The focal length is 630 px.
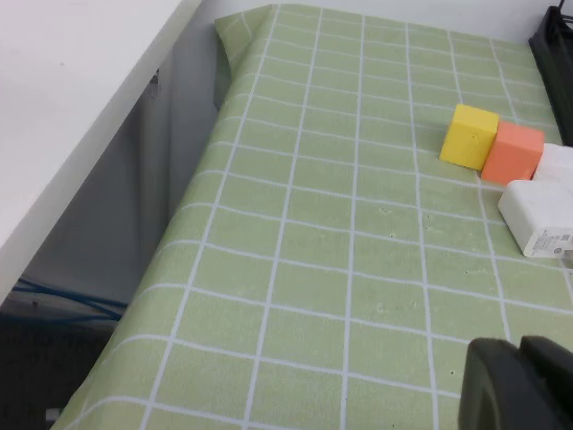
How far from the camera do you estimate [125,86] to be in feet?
1.703

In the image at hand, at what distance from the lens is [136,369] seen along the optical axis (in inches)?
12.83

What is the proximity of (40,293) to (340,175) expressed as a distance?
2.538 feet

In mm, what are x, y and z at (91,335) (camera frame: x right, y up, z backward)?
(-370, -228, -1188)

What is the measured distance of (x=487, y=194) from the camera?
49.0cm

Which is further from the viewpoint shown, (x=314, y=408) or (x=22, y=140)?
(x=22, y=140)

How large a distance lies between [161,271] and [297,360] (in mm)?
103

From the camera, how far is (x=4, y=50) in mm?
526

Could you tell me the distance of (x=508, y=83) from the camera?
2.115 feet

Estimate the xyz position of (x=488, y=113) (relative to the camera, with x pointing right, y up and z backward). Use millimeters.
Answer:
(160, 80, -511)

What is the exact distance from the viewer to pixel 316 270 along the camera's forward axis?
0.398 m

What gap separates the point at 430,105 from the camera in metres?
0.587

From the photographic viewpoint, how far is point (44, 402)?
1.132 meters

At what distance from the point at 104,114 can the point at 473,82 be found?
363 millimetres

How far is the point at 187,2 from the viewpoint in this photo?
2.192 ft

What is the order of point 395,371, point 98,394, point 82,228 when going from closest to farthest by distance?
point 98,394 → point 395,371 → point 82,228

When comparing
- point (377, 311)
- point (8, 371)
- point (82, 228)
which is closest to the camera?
point (377, 311)

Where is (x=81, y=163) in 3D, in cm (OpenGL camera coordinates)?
(-14.5, 3.6, -44.5)

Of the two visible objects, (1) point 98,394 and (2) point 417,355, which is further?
(2) point 417,355

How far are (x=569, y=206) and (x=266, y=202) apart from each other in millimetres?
209

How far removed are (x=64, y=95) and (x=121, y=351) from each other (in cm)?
23.6

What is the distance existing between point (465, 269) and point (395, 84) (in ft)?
0.821

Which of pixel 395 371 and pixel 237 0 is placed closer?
pixel 395 371
